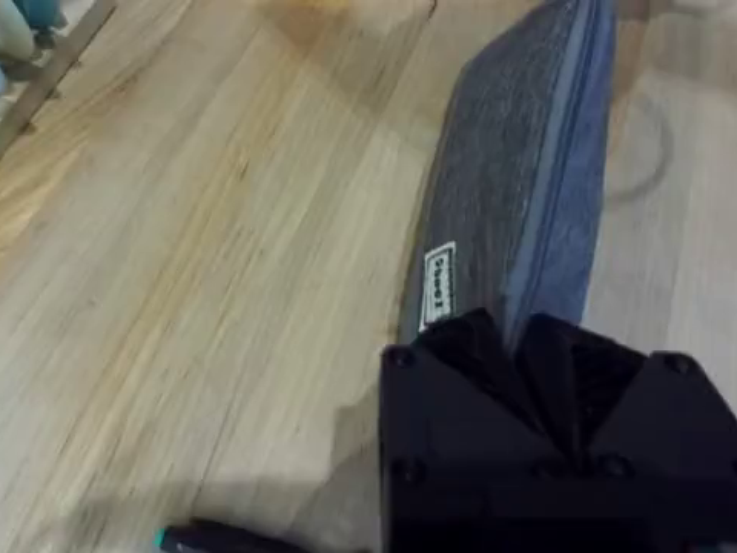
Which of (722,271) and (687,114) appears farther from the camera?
(687,114)

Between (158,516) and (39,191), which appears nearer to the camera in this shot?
(158,516)

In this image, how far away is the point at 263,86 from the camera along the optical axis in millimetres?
325

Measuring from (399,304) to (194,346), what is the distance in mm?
100

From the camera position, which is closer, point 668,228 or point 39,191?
point 39,191

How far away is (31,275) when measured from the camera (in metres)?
0.266

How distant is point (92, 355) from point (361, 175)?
0.527 feet

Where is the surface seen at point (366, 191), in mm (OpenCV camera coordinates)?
(-1, -46, 303)

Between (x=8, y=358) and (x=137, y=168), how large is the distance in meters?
0.111

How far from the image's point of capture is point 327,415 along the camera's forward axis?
253mm

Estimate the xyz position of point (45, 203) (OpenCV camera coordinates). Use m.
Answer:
(-0.162, -0.037, 0.282)

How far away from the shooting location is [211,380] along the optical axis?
255mm

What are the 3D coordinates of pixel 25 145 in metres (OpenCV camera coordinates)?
(-0.180, -0.069, 0.294)

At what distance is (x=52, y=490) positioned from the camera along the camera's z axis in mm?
230

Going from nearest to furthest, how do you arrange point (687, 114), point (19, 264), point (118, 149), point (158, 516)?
point (158, 516)
point (19, 264)
point (118, 149)
point (687, 114)

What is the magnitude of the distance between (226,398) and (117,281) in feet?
0.259

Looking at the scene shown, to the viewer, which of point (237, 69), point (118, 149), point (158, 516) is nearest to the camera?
point (158, 516)

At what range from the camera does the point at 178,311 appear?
26.6cm

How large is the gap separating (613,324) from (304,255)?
0.162 metres

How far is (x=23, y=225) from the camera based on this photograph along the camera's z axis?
276mm

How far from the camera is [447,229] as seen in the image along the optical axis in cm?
23.6

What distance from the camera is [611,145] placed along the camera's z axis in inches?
13.08

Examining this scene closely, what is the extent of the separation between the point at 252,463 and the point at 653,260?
23.2cm
